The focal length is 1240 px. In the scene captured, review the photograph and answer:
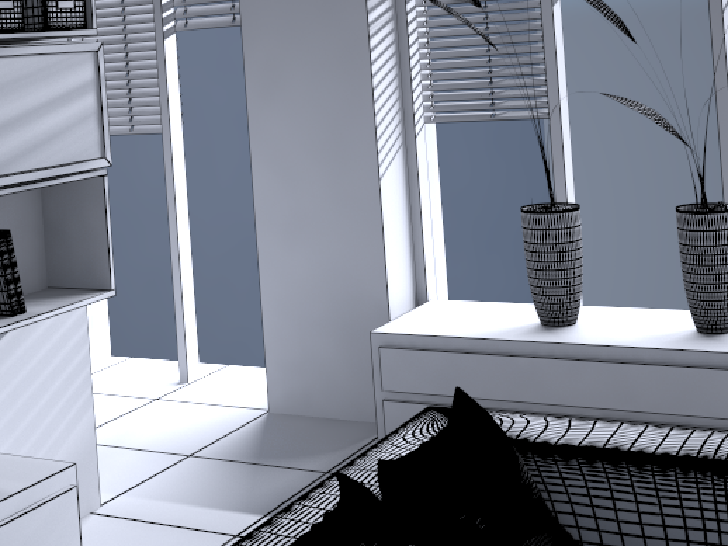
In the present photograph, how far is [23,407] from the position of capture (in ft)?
13.4

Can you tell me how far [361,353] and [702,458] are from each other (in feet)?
7.74

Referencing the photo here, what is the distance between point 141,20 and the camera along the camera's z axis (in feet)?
19.3

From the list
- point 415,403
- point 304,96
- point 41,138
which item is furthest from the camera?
point 304,96

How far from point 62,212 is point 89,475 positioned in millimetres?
943

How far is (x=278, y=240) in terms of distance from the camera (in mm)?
5263

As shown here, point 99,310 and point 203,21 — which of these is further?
point 99,310

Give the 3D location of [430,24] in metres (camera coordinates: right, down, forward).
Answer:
(0.29, -1.04, 5.17)

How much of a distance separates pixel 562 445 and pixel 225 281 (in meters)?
9.72

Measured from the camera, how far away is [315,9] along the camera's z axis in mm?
4973

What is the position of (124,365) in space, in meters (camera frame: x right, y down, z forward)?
(-1.21, 0.46, 6.40)

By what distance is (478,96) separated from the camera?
5.14 m

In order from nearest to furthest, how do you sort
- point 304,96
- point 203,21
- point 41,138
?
point 41,138, point 304,96, point 203,21

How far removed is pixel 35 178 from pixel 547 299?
6.41 feet

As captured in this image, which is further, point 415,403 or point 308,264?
point 308,264

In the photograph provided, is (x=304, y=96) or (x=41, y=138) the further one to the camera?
(x=304, y=96)

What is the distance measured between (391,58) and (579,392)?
5.09 feet

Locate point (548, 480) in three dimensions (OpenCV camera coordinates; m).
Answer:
(0.43, 0.48, 3.11)

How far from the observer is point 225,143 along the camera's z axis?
12.5 m

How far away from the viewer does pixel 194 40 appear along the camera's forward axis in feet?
39.5

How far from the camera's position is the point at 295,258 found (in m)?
5.24

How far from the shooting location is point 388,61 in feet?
16.6

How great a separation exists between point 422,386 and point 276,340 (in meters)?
0.89
